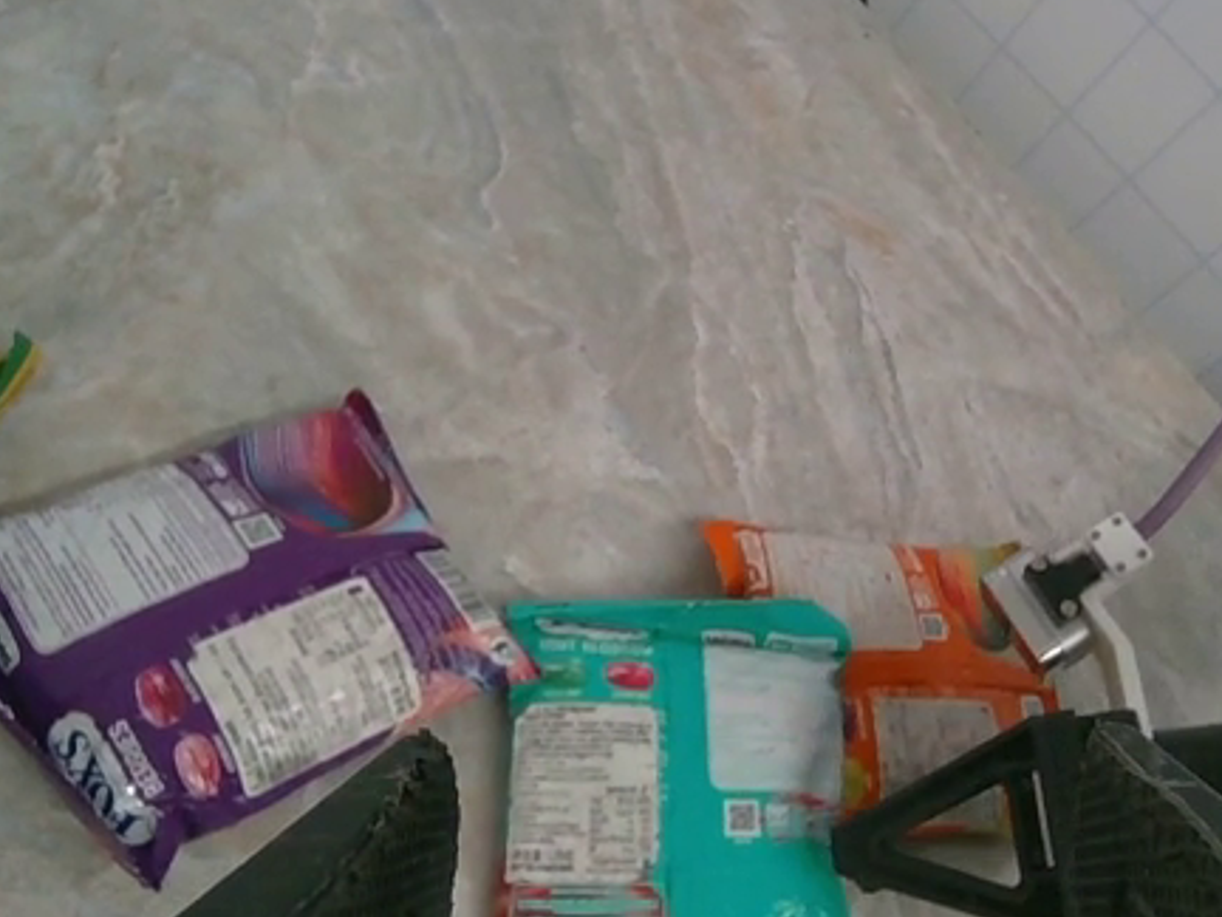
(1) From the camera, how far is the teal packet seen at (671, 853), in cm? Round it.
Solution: about 36cm
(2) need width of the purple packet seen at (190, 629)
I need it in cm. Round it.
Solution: about 14cm
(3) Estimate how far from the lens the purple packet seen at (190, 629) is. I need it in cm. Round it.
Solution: about 33cm
